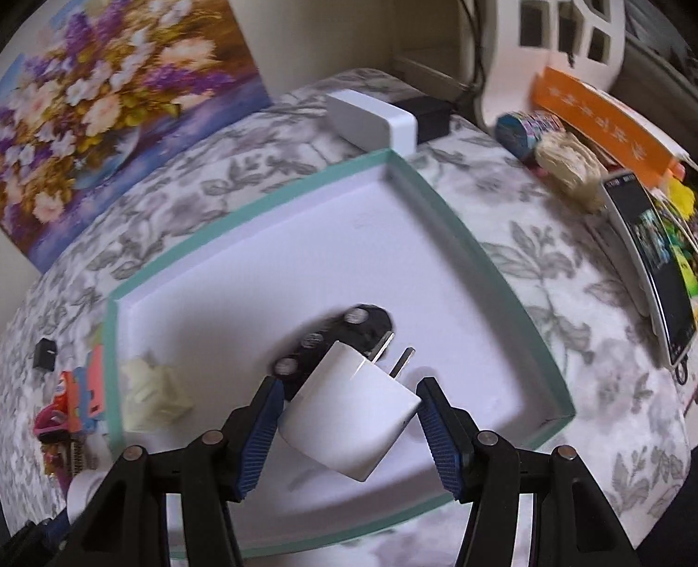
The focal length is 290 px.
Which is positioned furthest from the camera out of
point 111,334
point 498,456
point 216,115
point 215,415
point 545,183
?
point 216,115

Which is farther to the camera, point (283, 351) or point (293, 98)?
point (293, 98)

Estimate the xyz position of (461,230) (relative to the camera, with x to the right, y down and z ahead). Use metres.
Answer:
(0.073, -0.035, 0.175)

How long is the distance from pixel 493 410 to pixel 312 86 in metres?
0.492

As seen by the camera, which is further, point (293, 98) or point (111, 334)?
point (293, 98)

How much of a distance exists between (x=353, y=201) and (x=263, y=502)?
9.13 inches

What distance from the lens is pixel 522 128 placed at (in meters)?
0.221

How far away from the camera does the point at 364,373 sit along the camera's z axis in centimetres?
9.3

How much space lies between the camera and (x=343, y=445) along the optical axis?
8.8 cm

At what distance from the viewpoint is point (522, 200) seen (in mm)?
213

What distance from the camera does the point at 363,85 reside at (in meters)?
0.363

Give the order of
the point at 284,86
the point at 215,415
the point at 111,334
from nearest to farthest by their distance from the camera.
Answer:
the point at 215,415 → the point at 111,334 → the point at 284,86

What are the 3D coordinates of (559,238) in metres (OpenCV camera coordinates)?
(0.174, -0.041, 0.189)

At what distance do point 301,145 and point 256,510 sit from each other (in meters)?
0.338

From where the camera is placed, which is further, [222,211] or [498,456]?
[222,211]

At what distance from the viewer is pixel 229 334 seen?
19.3cm

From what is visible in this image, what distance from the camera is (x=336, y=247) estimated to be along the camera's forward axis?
0.698 feet

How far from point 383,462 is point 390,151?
8.82 inches

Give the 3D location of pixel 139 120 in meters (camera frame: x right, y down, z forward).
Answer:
(-0.313, -0.256, 0.296)

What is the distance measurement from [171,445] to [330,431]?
0.518 feet

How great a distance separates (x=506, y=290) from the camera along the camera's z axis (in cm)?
14.9

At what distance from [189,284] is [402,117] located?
0.766 ft

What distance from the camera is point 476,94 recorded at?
0.253 meters
